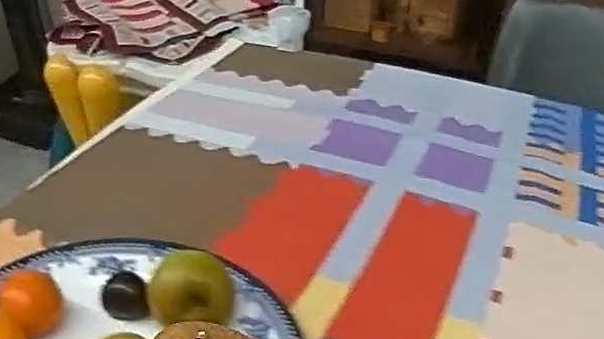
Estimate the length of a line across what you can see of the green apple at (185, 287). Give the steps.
Actual size ≈ 4.8 cm
Edge pixels: (146, 288), (235, 287)
Size in the image = √((235 − 146)² + (288 − 287)²) = 89 px
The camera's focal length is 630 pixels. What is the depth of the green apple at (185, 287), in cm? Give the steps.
Depth = focal length × actual size ÷ size in the image = 630 × 4.8 ÷ 89 = 34.0 cm
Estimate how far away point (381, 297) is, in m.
0.374
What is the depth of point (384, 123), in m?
0.562
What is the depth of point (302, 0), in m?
1.326
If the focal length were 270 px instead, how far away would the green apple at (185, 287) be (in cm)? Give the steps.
Depth = focal length × actual size ÷ size in the image = 270 × 4.8 ÷ 89 = 14.6 cm
